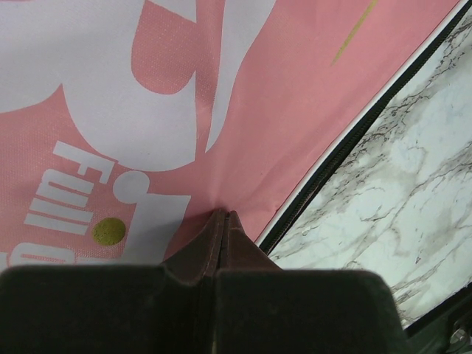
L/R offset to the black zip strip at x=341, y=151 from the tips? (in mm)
69 mm right.
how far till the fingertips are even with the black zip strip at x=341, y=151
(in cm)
4.3 cm.
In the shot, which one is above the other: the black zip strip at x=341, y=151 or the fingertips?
The black zip strip at x=341, y=151.
